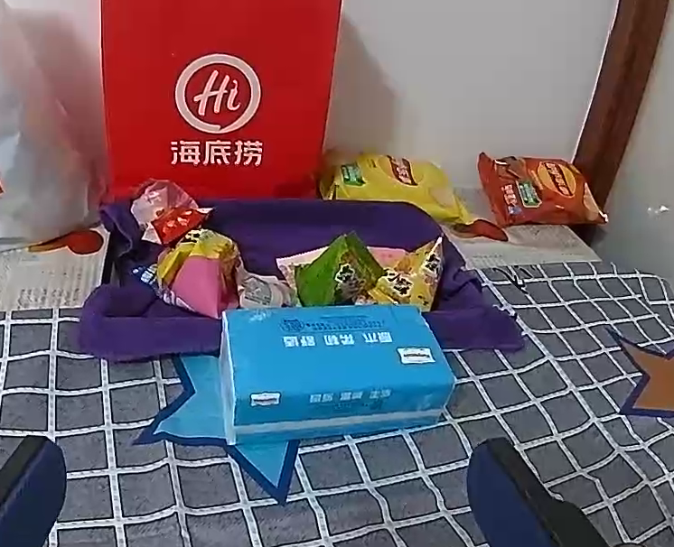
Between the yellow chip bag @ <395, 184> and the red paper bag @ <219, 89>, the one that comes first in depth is the red paper bag.
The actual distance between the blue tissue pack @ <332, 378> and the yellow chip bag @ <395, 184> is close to 35.8 cm.
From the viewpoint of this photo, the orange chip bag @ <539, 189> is 73.2 cm away.
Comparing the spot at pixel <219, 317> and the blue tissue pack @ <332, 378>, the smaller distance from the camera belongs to the blue tissue pack @ <332, 378>.
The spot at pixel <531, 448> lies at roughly 40.2 cm from the camera.
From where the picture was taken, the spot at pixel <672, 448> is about 40.7 cm away.
